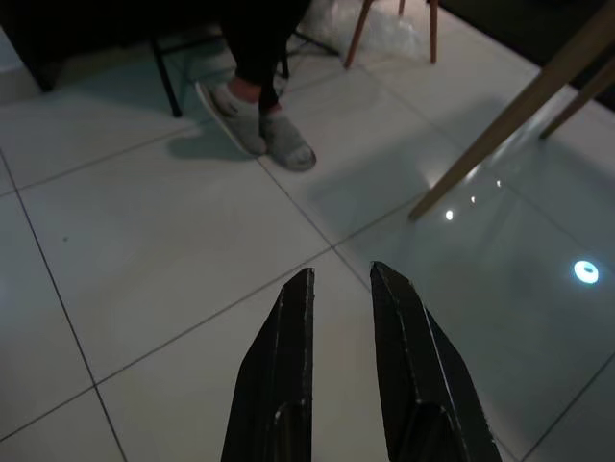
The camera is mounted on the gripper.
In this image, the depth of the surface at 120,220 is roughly 91.7 centimetres.
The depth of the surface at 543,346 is 84.2 centimetres.
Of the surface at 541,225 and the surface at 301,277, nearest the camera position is the surface at 301,277.
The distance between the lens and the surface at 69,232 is 89.1 centimetres.
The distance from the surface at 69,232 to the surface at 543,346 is 108.2 centimetres.
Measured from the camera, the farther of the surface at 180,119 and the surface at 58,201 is the surface at 180,119.
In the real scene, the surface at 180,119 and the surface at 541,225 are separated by 102.6 centimetres, point to point.
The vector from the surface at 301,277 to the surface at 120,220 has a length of 92.7 centimetres.
